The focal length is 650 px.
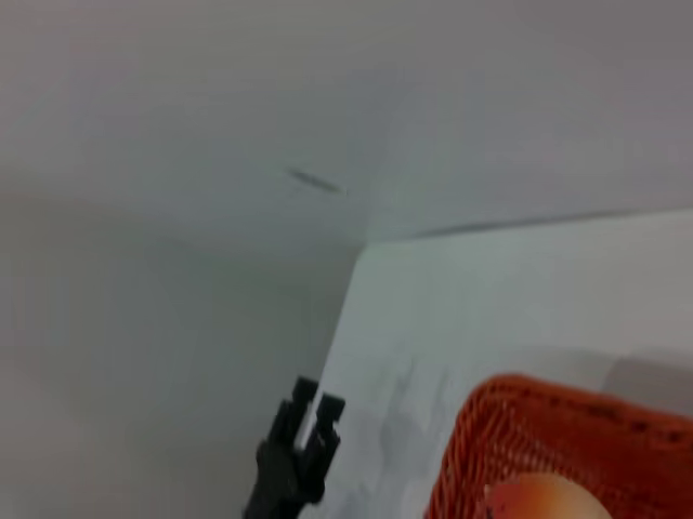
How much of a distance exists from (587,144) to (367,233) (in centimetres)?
32.6

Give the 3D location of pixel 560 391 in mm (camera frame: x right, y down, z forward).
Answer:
(102, 65, 325)

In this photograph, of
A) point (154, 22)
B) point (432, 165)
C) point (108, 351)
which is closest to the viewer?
point (154, 22)

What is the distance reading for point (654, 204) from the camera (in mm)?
435

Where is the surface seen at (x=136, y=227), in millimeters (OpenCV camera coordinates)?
(-313, -48, 950)

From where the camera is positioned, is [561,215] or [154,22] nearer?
[154,22]

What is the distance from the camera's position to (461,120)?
16.02 inches

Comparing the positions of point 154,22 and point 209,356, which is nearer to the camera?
point 154,22

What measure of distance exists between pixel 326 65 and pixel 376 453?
39.7cm

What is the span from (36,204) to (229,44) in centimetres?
61.3

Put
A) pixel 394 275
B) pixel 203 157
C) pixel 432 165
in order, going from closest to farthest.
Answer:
pixel 432 165 < pixel 203 157 < pixel 394 275

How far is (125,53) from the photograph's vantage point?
442 mm

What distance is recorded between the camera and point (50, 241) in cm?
90.2

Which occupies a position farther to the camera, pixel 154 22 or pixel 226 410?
pixel 226 410

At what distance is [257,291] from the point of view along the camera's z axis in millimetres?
1041

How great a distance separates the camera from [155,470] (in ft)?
3.27

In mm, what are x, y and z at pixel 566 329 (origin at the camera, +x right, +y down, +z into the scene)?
(150, 48, 465)

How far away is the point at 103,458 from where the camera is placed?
962 mm

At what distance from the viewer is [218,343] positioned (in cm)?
102.1

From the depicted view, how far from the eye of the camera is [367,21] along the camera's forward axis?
1.101ft

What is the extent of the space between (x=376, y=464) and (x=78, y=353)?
0.51 meters

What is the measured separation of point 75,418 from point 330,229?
1.653 feet

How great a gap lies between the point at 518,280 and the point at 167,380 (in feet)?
2.10
